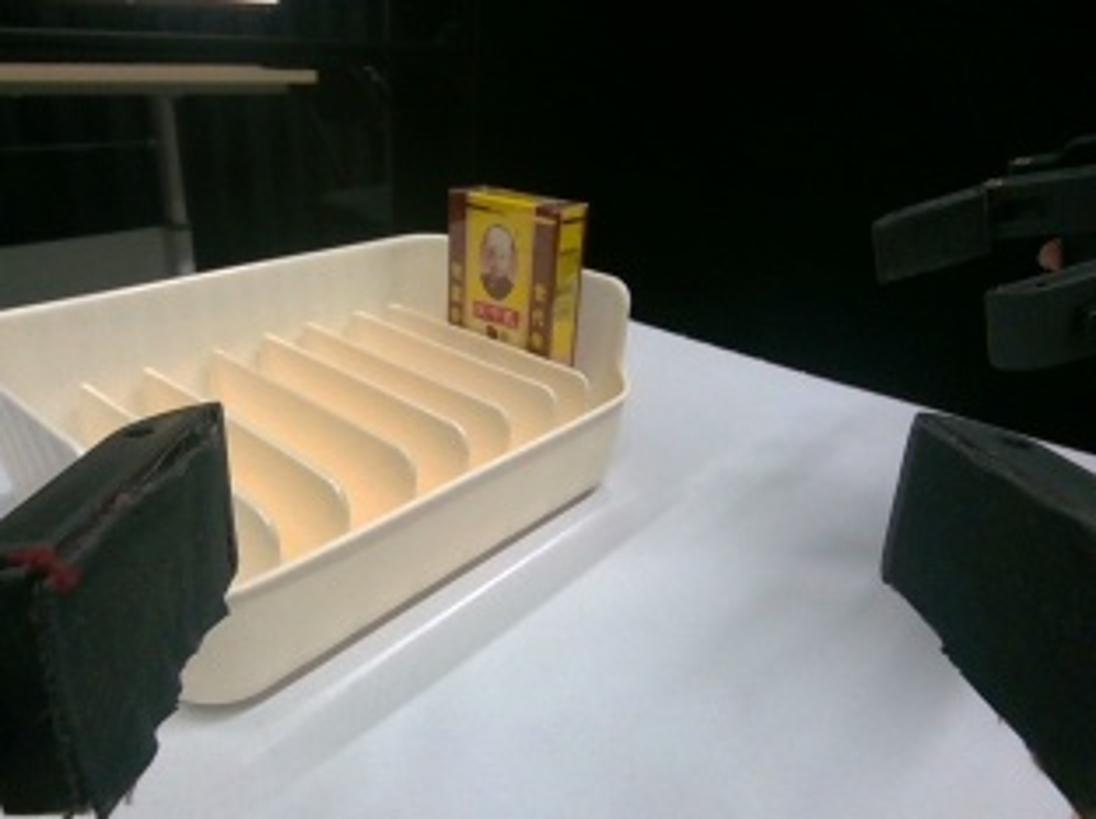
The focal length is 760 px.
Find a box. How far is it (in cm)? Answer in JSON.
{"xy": [519, 236], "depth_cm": 31.9}
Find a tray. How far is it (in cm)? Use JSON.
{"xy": [421, 439], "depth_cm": 27.1}
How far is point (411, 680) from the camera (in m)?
0.24
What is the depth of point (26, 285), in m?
1.63
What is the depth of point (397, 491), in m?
0.25
